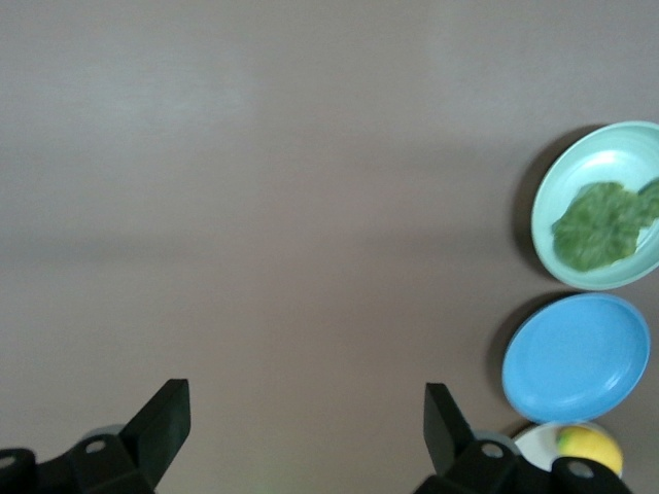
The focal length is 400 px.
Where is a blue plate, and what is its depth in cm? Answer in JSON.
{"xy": [578, 357], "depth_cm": 54.3}
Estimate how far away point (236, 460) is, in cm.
57.9
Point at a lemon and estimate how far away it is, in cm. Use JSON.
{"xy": [578, 442], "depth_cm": 55.1}
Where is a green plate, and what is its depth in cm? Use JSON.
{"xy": [621, 151], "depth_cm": 46.3}
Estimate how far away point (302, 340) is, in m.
0.525
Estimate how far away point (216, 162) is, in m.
0.451
